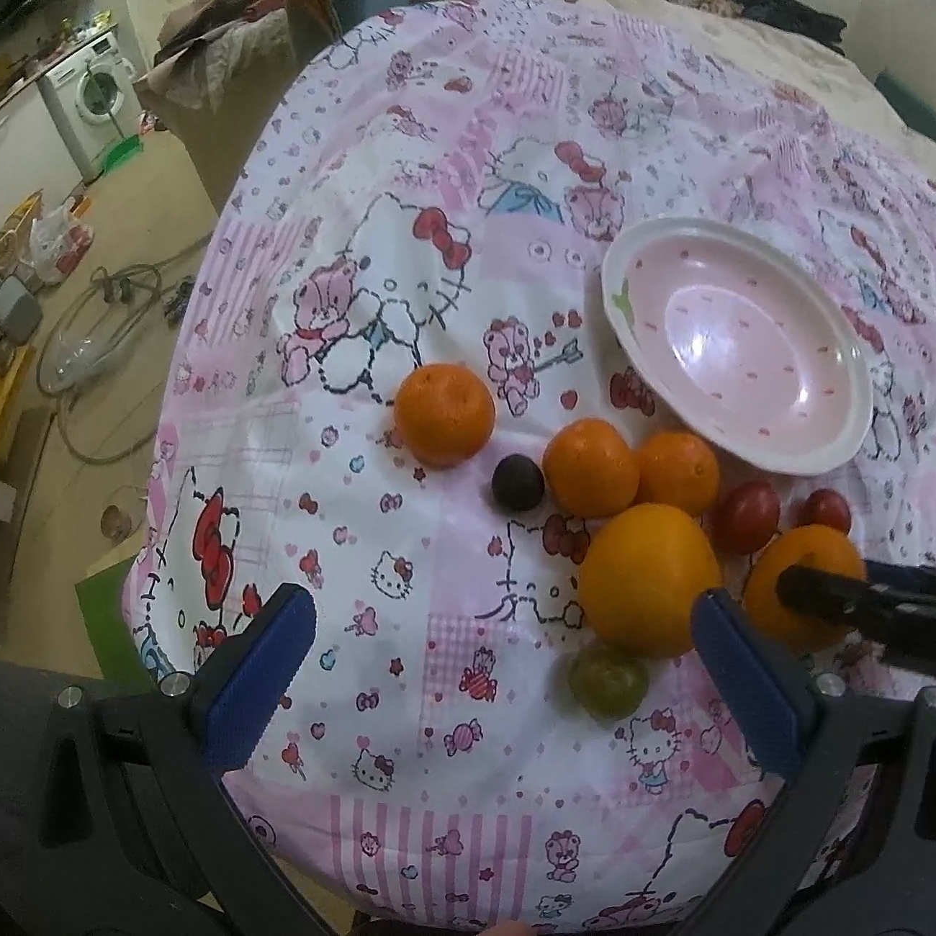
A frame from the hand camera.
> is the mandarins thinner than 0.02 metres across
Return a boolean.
False
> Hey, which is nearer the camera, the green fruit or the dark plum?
The nearer one is the green fruit.
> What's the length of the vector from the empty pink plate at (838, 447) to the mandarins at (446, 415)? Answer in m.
About 0.218 metres apart.
